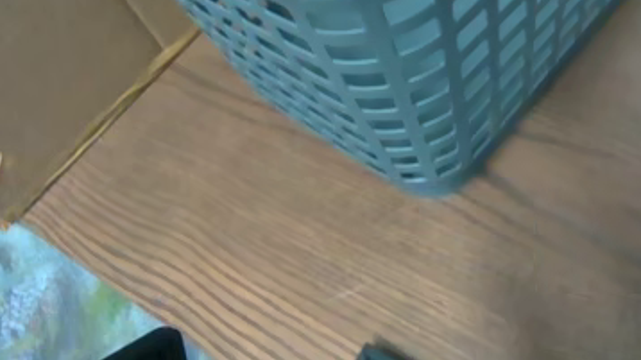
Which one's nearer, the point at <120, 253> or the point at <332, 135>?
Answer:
The point at <332, 135>.
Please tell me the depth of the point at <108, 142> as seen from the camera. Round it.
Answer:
Approximately 24 inches.
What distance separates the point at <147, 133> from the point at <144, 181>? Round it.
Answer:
Approximately 2 inches.
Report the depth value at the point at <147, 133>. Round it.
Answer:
Approximately 23 inches.
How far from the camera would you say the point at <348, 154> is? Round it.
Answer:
Approximately 18 inches.
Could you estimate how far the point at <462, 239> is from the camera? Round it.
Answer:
Approximately 16 inches.
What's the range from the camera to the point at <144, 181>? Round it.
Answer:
Approximately 22 inches.
